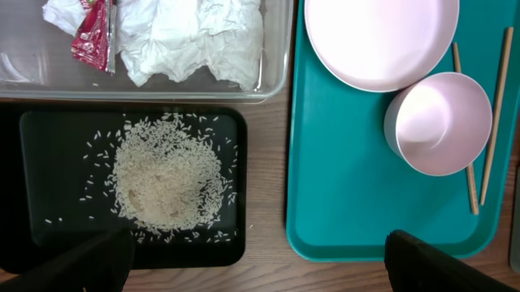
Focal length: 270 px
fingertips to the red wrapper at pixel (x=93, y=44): Left by 6.3 inches / up by 2.0 inches / forward by 7.8 inches.
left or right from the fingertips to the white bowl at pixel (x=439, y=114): Right.
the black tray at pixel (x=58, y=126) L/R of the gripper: Left.
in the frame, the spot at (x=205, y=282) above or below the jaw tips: Below.
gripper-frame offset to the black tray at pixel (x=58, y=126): Left by 9.2 inches / down by 1.6 inches / forward by 8.3 inches.
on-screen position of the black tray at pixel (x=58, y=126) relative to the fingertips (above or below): Above.
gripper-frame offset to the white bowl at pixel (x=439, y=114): Right by 9.3 inches / down by 1.6 inches / forward by 10.1 inches.
